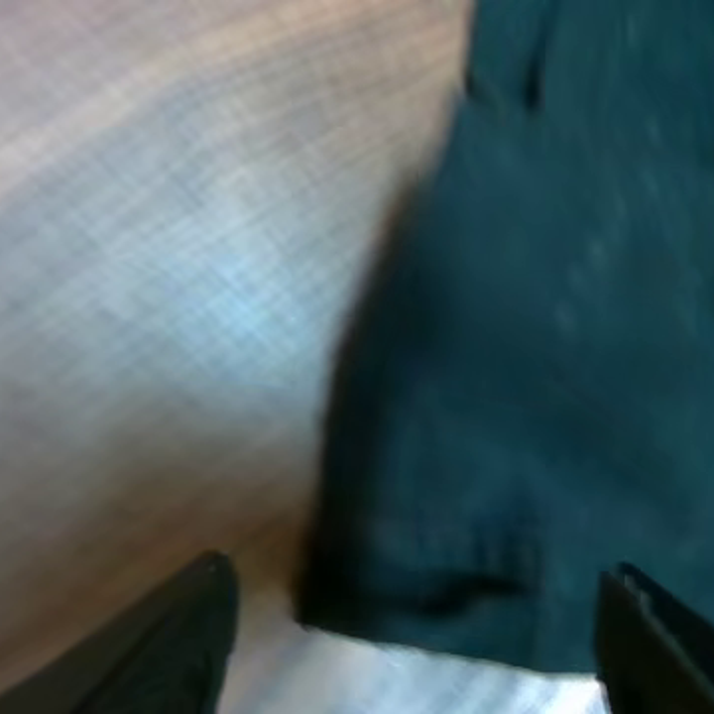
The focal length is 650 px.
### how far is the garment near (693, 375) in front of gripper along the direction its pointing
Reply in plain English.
The fingertips would come level with the garment near (693, 375) after a forward move of 2.2 inches.

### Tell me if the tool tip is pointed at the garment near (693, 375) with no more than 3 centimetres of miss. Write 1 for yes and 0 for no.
0

